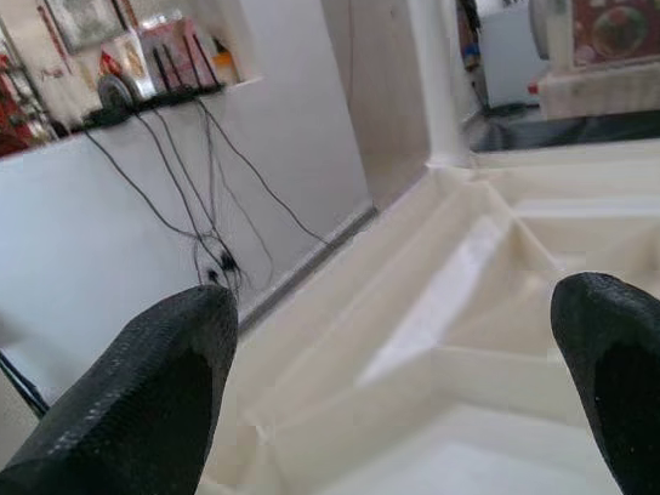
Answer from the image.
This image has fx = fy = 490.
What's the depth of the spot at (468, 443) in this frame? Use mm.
Approximately 225 millimetres.
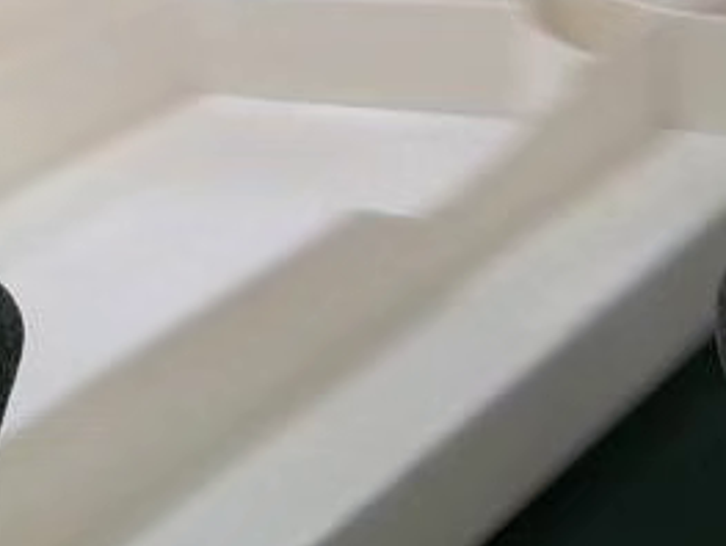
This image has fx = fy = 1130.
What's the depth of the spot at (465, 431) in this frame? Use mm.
Approximately 173 millimetres.
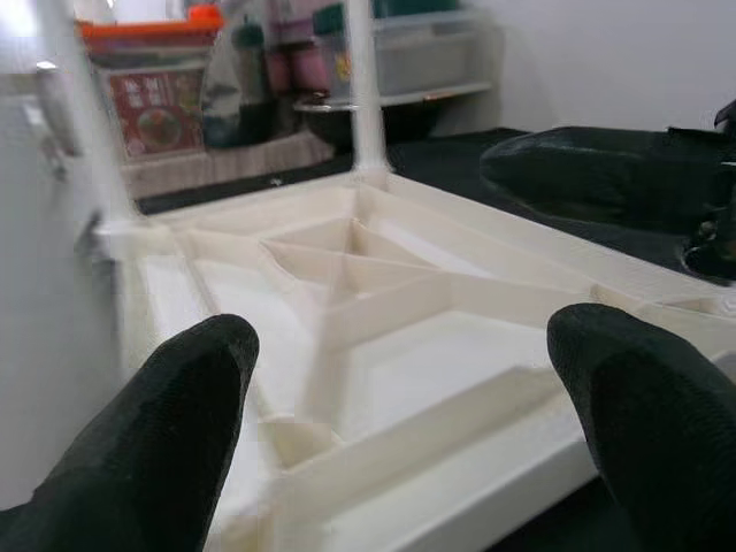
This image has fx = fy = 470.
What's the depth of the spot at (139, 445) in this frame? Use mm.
Approximately 62 millimetres.
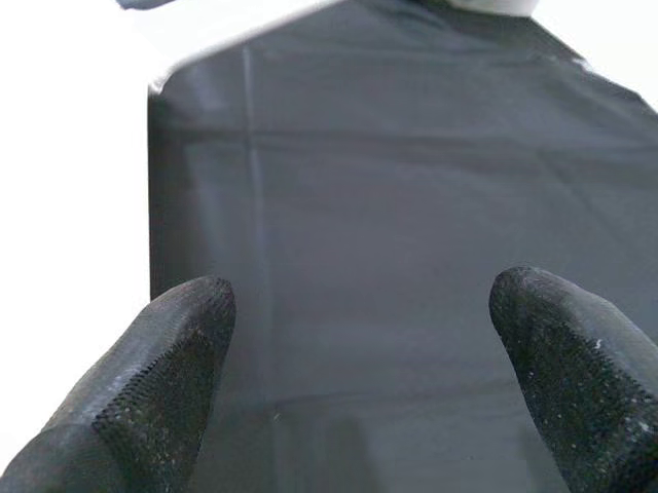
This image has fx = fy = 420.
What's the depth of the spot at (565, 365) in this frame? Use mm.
Approximately 71 millimetres.
